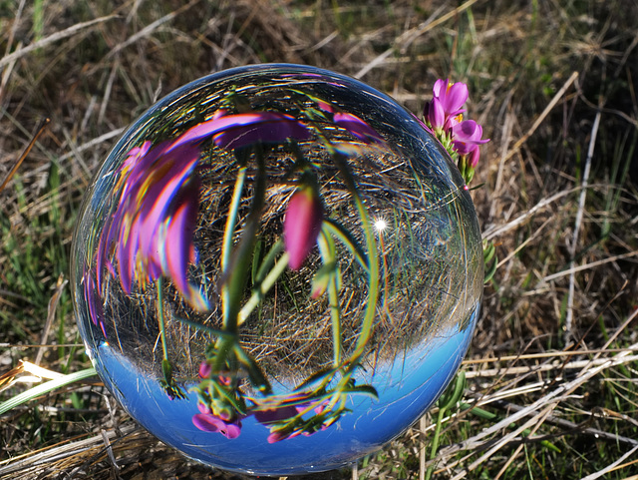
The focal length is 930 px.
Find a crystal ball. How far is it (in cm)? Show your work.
Location: (278, 270)
Edge pixels: (93, 363), (458, 175)
Apparent span = √((458 − 93)² + (363 − 175)²) = 411 px
Actual span ≈ 8.0 cm
Distance from the camera = focal length × actual span ÷ apparent span = 930 × 8.0 ÷ 411 = 18.1 cm
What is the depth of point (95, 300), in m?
0.189
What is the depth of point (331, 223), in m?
0.174
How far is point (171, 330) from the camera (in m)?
0.178
